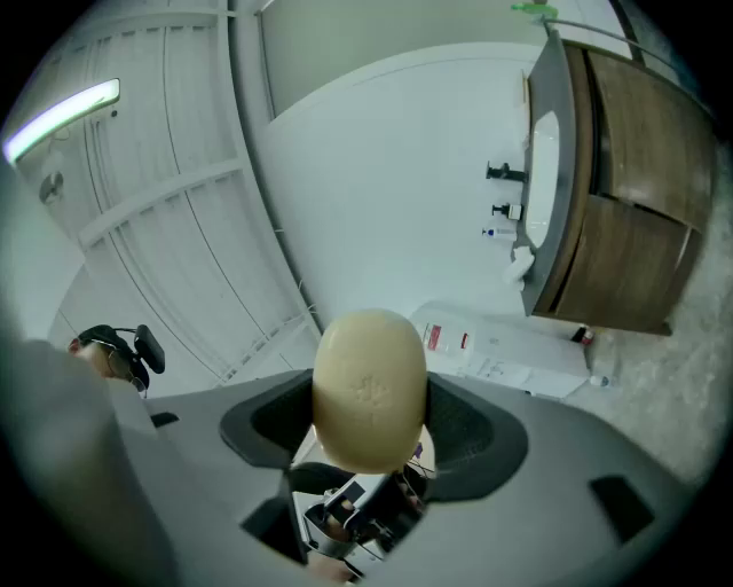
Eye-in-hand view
Point (343, 178) vs point (359, 360): is the first one nearer the camera?
A. No
B. Yes
A
What is the distance between the camera and point (392, 298)?
A. 5ft
B. 9ft
A
How much is the distance from point (451, 367) to point (338, 273)?
A. 9ft
B. 5ft
C. 3ft
D. 17ft
B
What is the depth value of point (338, 273)?
A. 5ft
B. 3ft
A
From where this photo was taken, how far away is point (215, 298)?
A. 37ft
B. 9ft
C. 5ft
D. 18ft
C
